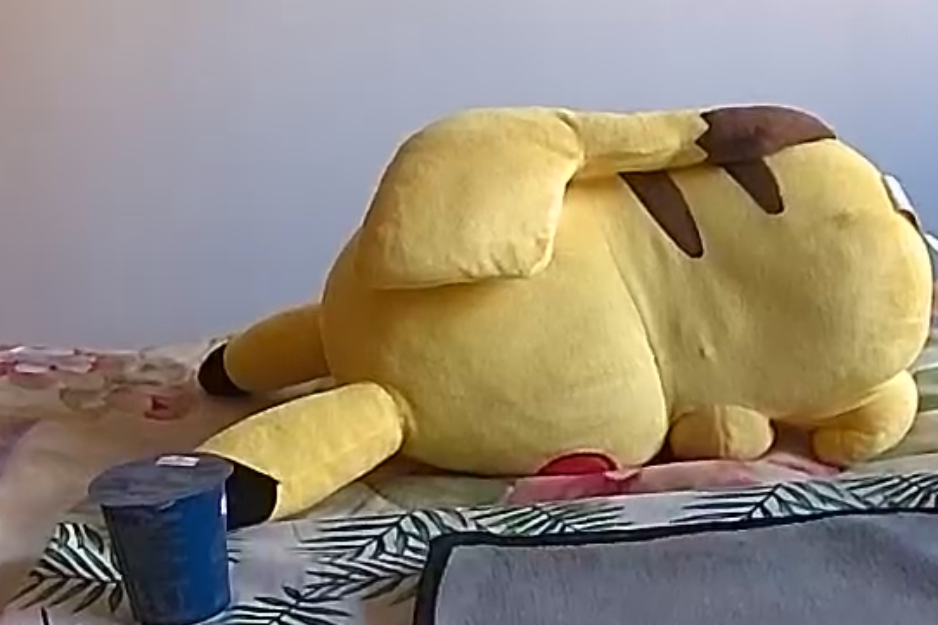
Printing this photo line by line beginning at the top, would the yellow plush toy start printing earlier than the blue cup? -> yes
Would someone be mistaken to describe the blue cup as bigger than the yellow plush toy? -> yes
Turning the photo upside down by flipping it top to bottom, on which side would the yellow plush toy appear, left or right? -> right
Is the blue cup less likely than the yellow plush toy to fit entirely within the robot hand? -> no
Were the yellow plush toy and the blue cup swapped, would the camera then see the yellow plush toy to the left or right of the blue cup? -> left
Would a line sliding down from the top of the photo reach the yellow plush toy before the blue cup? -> yes
